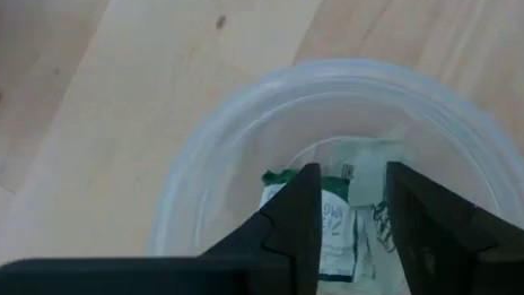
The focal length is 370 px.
* **the green packet lateral offset relative to the gripper (inches):** left by 0.1
* **jaw tips to the green packet forward along the gripper's pointing direction (inches):** 0.3
